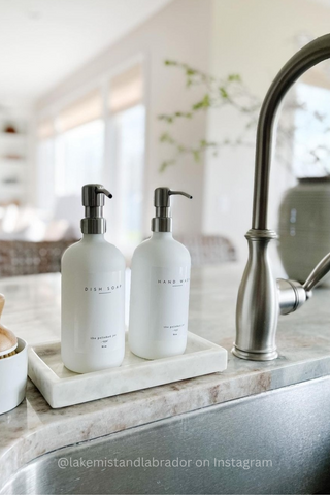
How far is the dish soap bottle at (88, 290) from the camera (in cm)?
43.5
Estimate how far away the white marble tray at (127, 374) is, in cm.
45.9
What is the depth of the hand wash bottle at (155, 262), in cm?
48.5
